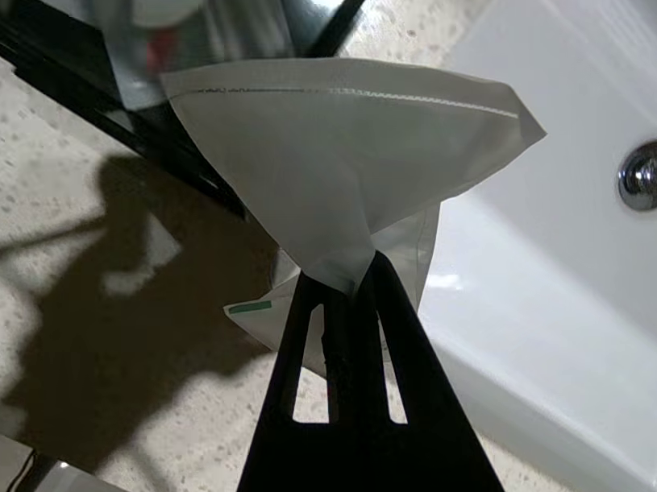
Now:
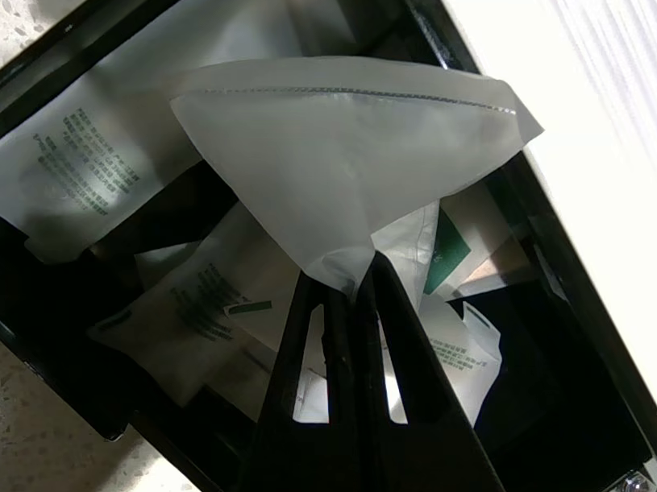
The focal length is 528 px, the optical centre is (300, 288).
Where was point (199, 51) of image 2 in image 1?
out of view
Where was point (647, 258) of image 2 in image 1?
out of view
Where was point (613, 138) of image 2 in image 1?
out of view
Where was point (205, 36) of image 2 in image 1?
out of view
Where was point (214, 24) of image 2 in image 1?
out of view
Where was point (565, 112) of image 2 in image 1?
out of view
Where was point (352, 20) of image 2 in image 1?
out of view
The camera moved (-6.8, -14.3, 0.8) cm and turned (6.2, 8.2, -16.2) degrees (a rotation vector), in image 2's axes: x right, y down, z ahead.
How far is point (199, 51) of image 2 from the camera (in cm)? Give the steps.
In image 1: out of view, so can't triangulate
Depth: about 13.7 cm
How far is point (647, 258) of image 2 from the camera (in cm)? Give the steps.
In image 1: out of view, so can't triangulate
Depth: about 13.7 cm
